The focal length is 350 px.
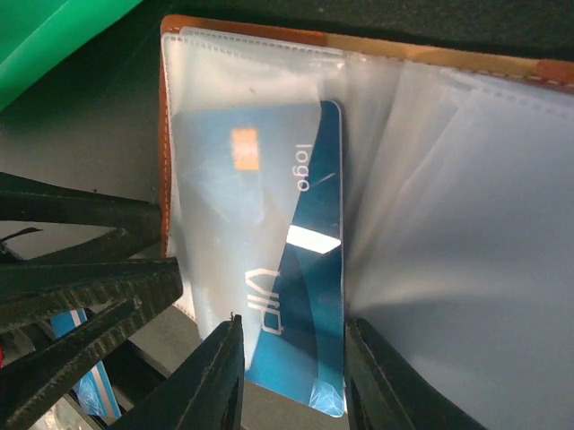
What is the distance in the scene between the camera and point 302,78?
0.08 metres

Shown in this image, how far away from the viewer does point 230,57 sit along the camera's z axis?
9.0cm

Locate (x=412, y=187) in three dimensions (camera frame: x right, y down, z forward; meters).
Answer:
(0.027, -0.006, 0.074)

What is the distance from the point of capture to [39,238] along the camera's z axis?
22.3 centimetres

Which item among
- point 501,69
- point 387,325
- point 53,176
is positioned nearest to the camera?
point 501,69

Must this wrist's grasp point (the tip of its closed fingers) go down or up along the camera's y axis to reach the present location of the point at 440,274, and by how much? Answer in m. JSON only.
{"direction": "up", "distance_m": 0.020}

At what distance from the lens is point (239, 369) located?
0.09 metres

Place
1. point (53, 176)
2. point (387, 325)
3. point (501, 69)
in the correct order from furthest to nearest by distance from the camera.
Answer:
1. point (53, 176)
2. point (387, 325)
3. point (501, 69)

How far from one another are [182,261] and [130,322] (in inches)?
0.99

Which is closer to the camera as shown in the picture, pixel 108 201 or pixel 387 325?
pixel 387 325

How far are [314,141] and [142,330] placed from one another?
14.0cm

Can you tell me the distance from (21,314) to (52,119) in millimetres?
127

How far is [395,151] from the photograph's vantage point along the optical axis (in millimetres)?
75

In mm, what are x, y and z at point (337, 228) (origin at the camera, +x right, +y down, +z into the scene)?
(13, 3, 86)

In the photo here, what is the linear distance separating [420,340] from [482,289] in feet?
0.07

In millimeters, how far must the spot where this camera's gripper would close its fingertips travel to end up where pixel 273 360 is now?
17

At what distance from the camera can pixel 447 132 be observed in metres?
0.07

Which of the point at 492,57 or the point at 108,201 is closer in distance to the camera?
the point at 492,57

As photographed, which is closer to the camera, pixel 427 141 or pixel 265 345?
pixel 427 141

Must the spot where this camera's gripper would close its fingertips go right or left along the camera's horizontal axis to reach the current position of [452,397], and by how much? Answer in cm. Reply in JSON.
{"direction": "right", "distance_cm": 3.7}

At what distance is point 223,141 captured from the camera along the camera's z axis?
0.10m

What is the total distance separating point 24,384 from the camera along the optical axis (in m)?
0.10

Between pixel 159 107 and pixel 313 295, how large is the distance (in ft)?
0.28

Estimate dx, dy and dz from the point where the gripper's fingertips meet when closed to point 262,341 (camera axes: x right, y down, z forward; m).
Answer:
(-0.009, 0.005, 0.012)

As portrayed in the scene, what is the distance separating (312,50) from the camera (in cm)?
8.0

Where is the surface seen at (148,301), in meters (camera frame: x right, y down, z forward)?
(-0.043, 0.027, 0.112)
